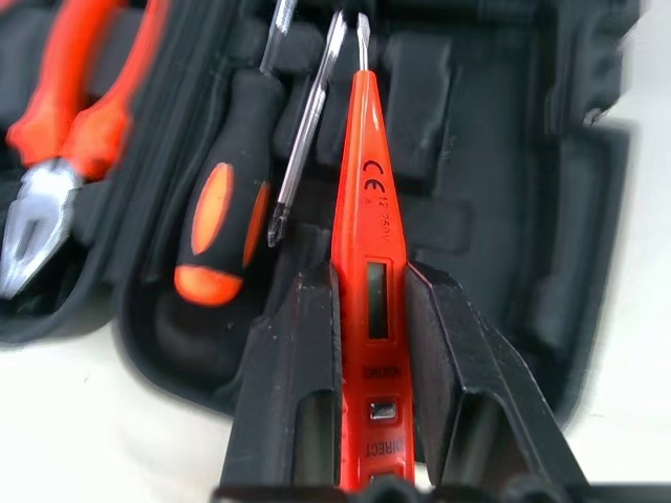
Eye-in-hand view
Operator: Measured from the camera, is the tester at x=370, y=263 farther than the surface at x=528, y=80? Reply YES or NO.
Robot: NO
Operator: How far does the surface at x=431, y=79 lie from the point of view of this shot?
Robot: Roughly 5.5 inches
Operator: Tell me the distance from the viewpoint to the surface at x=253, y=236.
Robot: Roughly 5.5 inches
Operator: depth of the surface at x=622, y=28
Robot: Roughly 5.1 inches
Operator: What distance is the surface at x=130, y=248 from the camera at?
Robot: Roughly 5.2 inches
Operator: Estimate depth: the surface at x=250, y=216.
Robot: Roughly 5.4 inches
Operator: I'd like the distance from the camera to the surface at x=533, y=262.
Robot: Roughly 5.1 inches
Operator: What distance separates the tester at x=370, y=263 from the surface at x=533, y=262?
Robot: Roughly 2.6 inches
